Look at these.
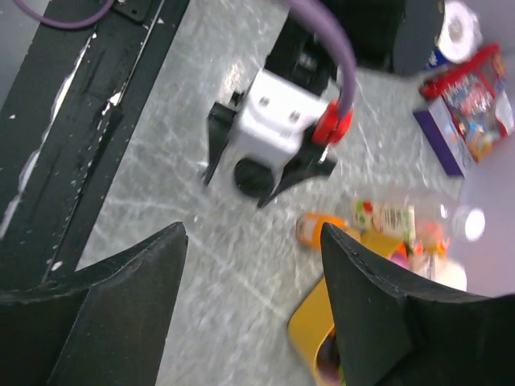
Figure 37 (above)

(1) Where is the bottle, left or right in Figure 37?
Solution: right
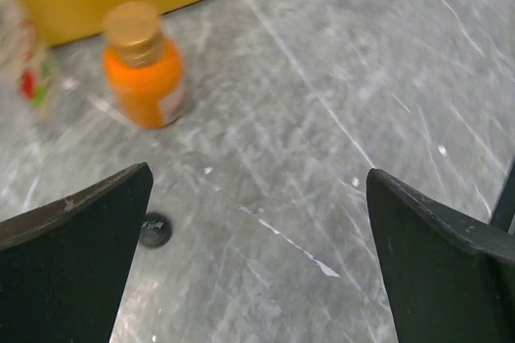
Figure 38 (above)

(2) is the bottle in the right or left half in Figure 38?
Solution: left
